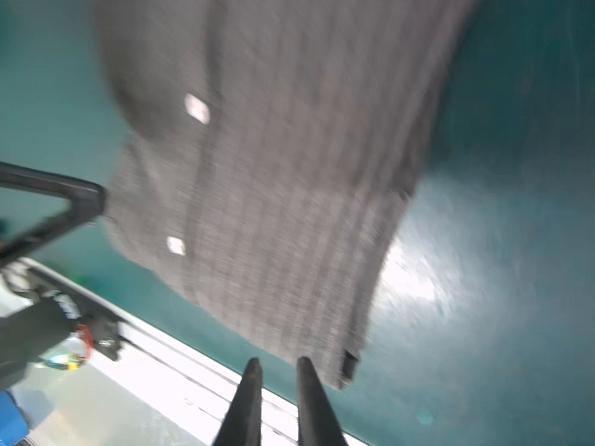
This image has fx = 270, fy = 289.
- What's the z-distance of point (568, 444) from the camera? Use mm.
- About 183mm.
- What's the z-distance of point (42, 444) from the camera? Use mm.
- About 622mm.
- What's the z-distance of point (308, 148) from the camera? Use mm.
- About 152mm.
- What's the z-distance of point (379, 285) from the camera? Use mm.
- About 194mm.
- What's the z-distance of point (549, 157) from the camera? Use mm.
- About 147mm.
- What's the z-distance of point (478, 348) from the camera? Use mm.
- About 185mm.
